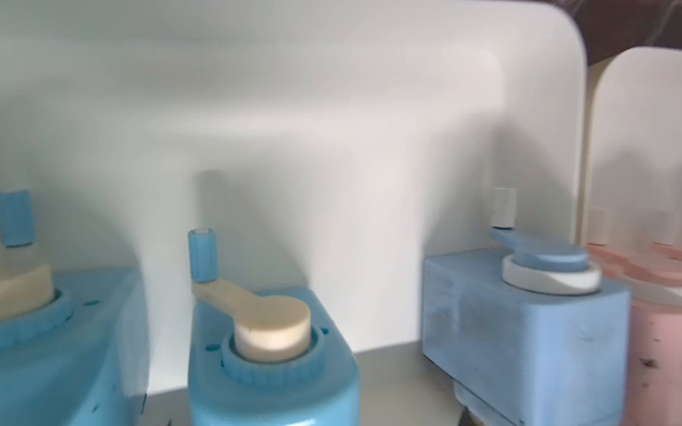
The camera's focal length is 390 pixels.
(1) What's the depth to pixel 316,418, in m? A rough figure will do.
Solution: Maybe 0.11m.
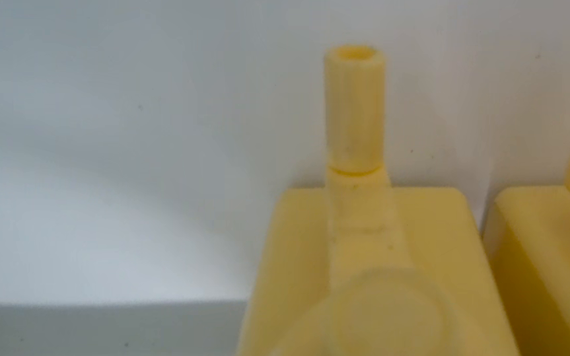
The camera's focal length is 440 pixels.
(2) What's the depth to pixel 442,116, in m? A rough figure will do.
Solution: Maybe 0.10m.
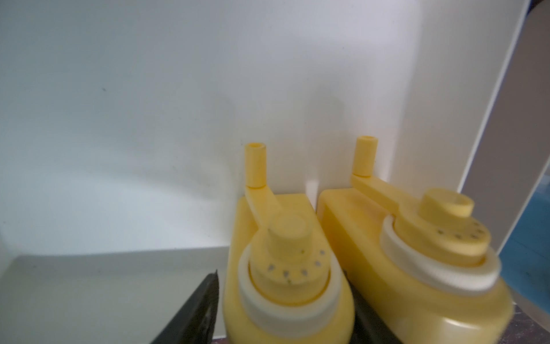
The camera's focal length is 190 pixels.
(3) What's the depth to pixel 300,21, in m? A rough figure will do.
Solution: Maybe 0.10m.
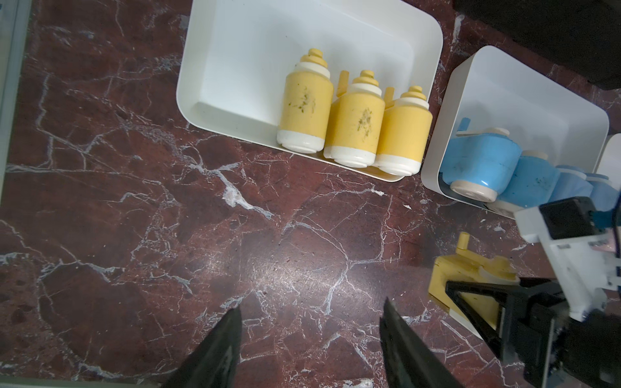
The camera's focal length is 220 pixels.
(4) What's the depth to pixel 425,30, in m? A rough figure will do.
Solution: Maybe 0.27m.
